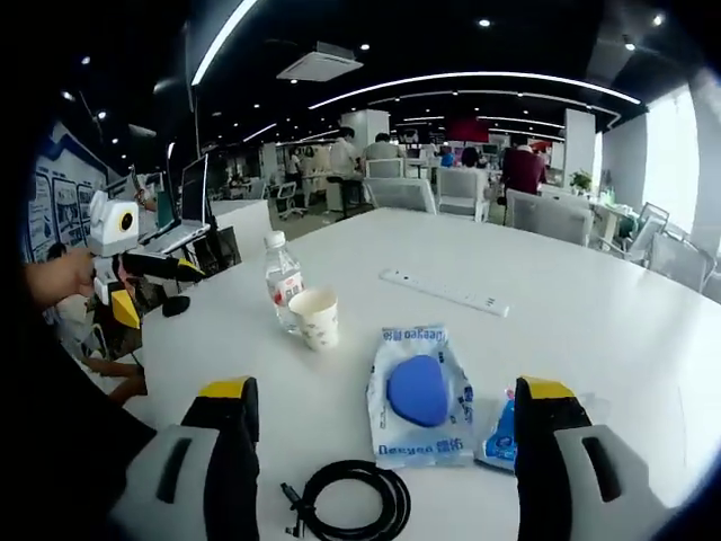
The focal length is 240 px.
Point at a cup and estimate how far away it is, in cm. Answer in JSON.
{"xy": [313, 307], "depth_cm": 35.8}
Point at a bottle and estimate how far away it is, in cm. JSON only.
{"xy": [284, 278], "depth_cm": 35.1}
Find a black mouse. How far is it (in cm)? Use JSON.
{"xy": [176, 304], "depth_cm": 45.5}
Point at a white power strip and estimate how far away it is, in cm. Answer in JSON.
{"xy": [484, 303], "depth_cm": 45.9}
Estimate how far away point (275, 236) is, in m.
0.334
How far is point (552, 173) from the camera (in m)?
3.676
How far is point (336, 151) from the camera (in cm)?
356.9
